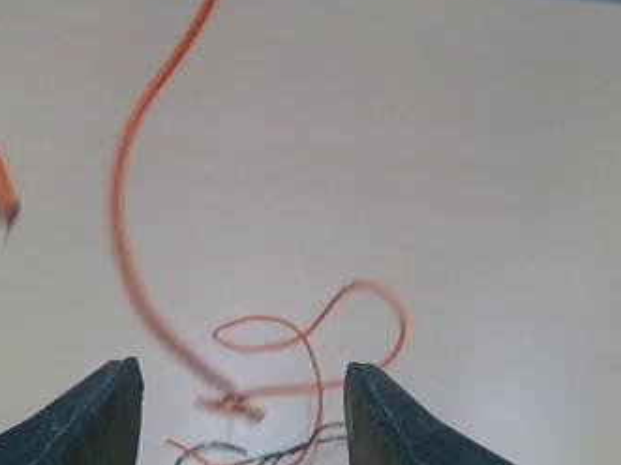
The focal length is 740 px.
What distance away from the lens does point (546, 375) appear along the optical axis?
410mm

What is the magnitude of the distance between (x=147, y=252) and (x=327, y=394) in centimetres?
14.5

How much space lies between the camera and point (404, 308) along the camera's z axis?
1.424 feet

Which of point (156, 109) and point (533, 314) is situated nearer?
point (533, 314)

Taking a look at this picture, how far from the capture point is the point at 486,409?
0.40 meters

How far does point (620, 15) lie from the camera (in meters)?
0.63

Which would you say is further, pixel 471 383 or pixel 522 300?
pixel 522 300

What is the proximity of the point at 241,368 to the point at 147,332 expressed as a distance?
0.06 metres

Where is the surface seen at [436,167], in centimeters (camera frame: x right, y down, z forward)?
(8.4, -4.3, 50.7)

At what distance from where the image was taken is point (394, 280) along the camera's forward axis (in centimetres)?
44.6

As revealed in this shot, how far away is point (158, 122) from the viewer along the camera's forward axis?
0.52 metres

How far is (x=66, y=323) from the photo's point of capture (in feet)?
1.36

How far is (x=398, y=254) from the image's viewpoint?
1.505 feet

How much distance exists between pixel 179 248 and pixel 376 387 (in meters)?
0.34

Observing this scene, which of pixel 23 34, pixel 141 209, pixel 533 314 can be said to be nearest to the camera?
pixel 533 314

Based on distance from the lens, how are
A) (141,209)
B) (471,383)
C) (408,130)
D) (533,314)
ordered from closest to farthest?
(471,383) → (533,314) → (141,209) → (408,130)

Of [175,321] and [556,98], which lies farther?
[556,98]

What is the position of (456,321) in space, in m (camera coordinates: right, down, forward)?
(0.085, 0.052, 0.430)

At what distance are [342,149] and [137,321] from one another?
0.617ft

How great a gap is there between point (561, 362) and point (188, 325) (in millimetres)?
213

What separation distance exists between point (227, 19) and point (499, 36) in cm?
21.6

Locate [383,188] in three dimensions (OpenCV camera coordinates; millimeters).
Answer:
(48, -28, 492)

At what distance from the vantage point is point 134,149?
19.92 inches
